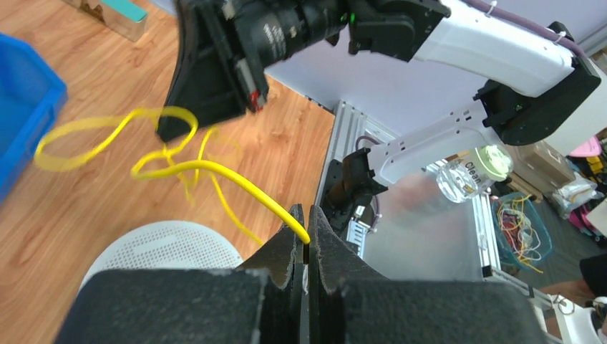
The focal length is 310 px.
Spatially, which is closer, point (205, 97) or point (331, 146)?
point (205, 97)

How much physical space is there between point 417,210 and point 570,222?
114.19 inches

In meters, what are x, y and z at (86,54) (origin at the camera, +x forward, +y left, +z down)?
(0.536, 0.391, -0.212)

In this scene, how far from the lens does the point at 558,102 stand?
0.354 metres

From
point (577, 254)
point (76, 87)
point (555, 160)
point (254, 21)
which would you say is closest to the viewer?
point (254, 21)

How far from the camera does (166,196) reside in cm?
49.5

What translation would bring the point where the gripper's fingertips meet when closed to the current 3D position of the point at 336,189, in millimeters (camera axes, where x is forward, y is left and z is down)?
(478, -56, 12)

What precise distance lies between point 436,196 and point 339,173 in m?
0.335

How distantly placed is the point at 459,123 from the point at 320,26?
27.8cm

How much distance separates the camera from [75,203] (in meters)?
0.427

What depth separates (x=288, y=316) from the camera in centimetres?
5.0

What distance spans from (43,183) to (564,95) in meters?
0.664

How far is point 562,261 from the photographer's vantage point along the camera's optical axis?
234.9 cm

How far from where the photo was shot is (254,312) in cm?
3.3

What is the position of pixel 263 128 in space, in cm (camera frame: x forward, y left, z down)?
(66.2, 9.8, -9.9)

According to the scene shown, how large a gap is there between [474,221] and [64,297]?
0.945 m

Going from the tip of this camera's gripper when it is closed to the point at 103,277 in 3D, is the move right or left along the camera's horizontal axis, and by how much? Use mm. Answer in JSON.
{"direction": "left", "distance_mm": 22}

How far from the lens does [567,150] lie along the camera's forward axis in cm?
239.6

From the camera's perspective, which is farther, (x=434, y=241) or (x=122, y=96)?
(x=434, y=241)

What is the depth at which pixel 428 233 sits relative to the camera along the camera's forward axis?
30.26 inches

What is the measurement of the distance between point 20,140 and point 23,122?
8.5 cm

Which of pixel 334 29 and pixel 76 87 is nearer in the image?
pixel 334 29

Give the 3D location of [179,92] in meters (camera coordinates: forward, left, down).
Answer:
(0.257, 0.108, -0.068)

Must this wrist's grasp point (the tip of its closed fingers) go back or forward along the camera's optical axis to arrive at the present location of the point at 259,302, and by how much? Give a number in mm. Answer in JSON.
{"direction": "back", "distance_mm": 115}

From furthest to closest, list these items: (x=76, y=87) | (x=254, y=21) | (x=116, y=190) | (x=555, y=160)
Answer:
(x=555, y=160) > (x=76, y=87) > (x=116, y=190) > (x=254, y=21)

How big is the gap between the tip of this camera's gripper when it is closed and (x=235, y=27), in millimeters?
160

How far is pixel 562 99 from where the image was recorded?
1.151ft
